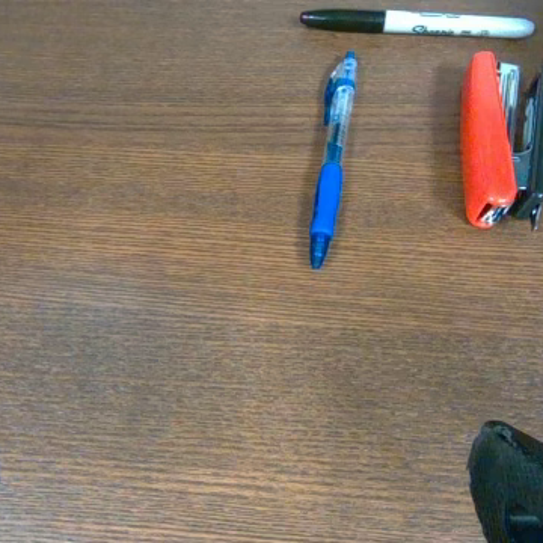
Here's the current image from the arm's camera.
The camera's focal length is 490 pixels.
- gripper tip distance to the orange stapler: 20.1 cm
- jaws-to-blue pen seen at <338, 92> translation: right 5.5 cm, up 4.3 cm, forward 21.3 cm
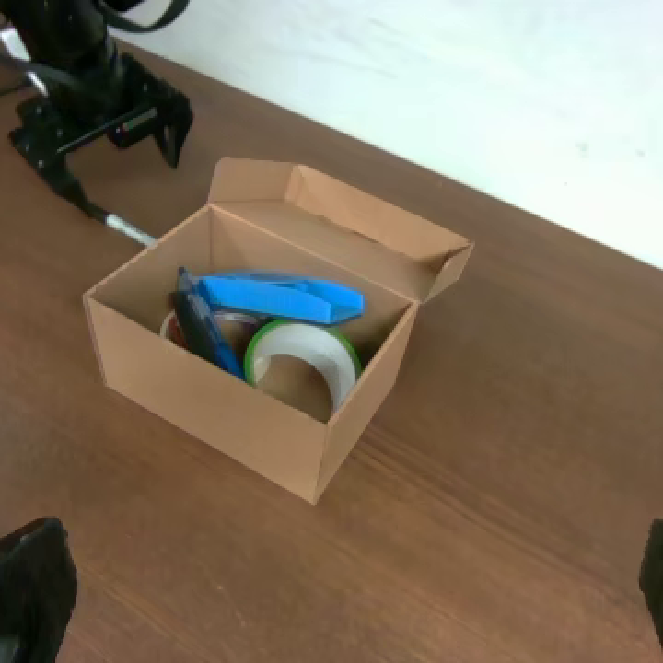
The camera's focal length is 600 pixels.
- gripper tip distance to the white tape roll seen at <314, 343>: 36.8 cm
